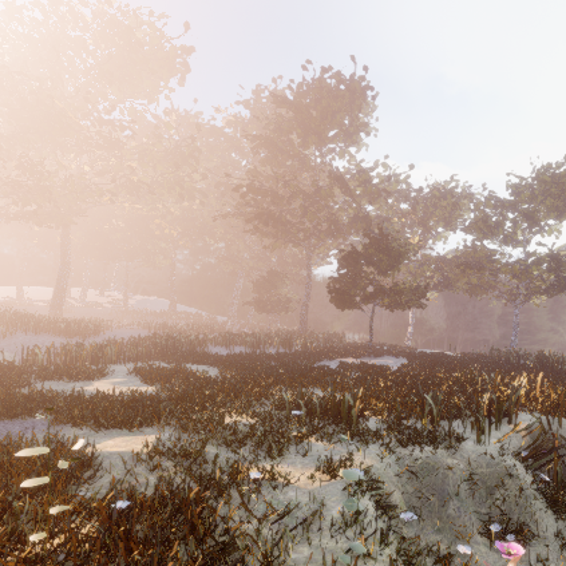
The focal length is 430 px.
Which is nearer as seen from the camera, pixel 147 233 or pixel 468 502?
pixel 468 502

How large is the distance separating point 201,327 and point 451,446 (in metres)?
39.9

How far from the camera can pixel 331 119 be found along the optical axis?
42245mm

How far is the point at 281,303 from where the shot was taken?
49952 millimetres

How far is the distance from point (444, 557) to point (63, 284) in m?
51.8

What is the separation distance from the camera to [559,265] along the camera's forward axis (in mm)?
34899

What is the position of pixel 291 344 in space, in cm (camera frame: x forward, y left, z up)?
(3375, -76, -495)

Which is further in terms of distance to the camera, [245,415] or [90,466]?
[245,415]

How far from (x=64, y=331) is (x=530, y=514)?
38.0 metres

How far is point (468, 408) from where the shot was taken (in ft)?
41.1

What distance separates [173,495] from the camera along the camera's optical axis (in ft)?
19.1

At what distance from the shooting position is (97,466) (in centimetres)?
773

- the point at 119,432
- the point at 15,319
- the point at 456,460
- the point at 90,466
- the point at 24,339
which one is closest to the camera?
the point at 90,466

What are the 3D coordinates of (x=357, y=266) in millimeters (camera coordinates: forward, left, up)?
(29843, -5362, 1063)

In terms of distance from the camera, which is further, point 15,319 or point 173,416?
point 15,319

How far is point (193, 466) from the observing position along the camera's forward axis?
738 centimetres

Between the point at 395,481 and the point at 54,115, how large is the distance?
41.9 m

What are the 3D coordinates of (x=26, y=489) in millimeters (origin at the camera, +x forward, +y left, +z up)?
(6402, 3738, -3040)

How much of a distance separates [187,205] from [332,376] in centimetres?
4956

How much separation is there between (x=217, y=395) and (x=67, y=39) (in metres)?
46.2

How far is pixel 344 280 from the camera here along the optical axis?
2998 cm

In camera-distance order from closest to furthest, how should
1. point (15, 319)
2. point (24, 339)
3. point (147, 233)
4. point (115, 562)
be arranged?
point (115, 562)
point (24, 339)
point (15, 319)
point (147, 233)

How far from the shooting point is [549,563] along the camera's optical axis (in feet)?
21.2
